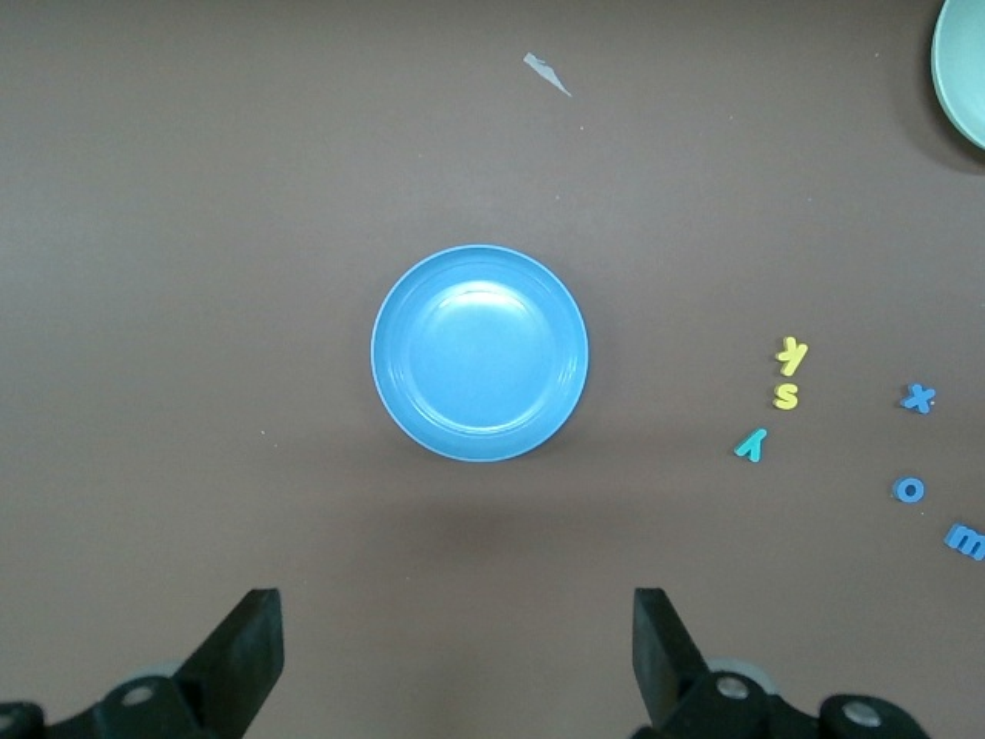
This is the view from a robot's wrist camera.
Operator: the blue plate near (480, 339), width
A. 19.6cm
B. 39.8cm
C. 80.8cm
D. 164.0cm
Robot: A
